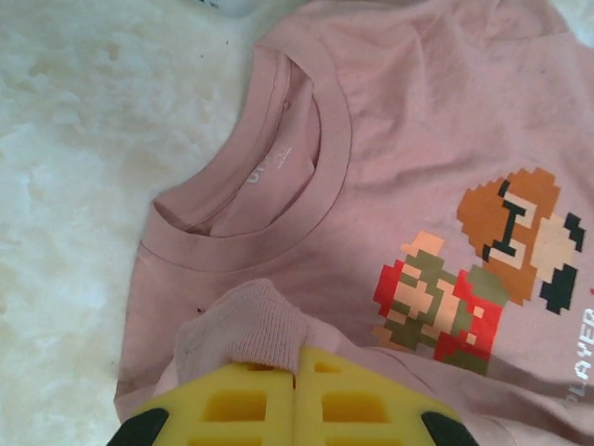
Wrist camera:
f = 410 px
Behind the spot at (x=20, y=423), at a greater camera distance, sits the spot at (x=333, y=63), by 7.6 centimeters.
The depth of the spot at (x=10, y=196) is 25.2 centimeters.
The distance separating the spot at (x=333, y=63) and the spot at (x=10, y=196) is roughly 24.0 centimeters.
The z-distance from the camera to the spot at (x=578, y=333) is 31.8 centimeters.
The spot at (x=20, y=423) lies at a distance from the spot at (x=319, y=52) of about 30.7 centimeters.
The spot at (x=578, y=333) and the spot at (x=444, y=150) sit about 17.6 centimeters from each other.
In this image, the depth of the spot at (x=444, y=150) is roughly 31.9 centimeters.
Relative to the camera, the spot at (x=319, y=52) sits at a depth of 30.0 centimeters.
